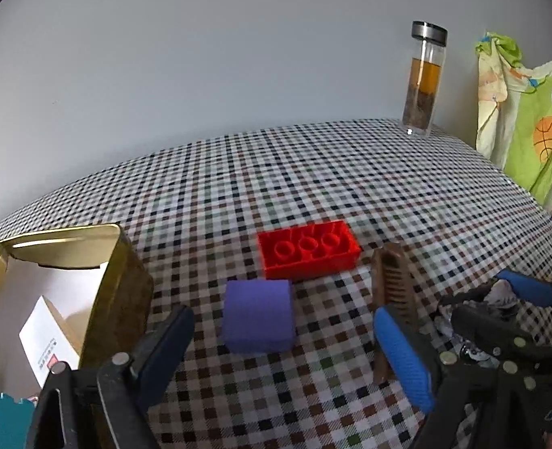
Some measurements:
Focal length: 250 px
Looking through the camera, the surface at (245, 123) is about 35.5 centimetres away.
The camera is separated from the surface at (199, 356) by 12.2 centimetres.
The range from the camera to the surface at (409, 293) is 13.4 centimetres.
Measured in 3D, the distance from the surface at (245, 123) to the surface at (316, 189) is 19.0 centimetres.
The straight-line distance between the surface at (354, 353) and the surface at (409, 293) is 5.1 centimetres.
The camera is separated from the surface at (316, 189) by 23.7 centimetres.
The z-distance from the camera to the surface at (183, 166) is 28.6 centimetres.
